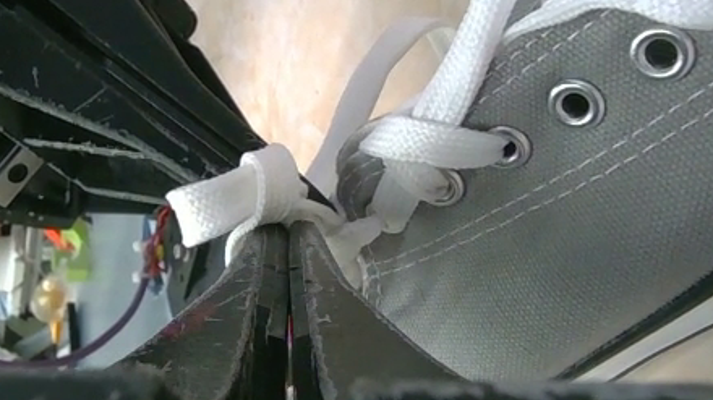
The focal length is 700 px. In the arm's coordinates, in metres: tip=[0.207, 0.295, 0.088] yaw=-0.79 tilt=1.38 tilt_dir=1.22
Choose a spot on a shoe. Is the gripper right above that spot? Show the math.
Shoe: pixel (699, 115)
Going straight down, the gripper lands at: (375, 241)
Offset right in the image ~ 0.069 m
Offset up in the image ~ 0.014 m
Image right, in the arm's axes = (cos(yaw), sin(yaw)) = (cos(-0.79), sin(-0.79)) = (0.704, -0.710)
Image up, in the arm's axes = (-sin(yaw), cos(yaw)) = (0.710, 0.704)
Move = offset right * image right + offset up * image up = 0.069 * (0.704, -0.710) + 0.014 * (0.710, 0.704) = (0.059, -0.039) m
New position = tip + move = (0.207, 0.295) + (0.059, -0.039) = (0.266, 0.256) m
Distance to move = sqrt(0.059**2 + (-0.039)**2) = 0.071 m
Lined up (within 0.02 m)? 0.071 >= 0.02, so no
